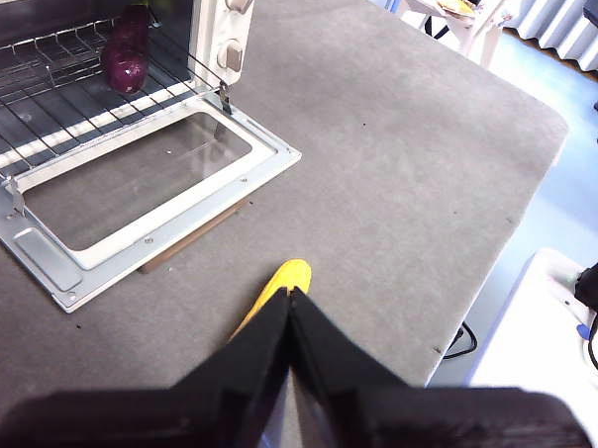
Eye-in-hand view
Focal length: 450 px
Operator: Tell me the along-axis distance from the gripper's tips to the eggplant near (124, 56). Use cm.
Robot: 36.7
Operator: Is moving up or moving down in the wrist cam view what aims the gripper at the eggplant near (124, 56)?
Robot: up
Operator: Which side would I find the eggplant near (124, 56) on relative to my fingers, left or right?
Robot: left
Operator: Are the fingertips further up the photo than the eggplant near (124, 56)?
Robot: no
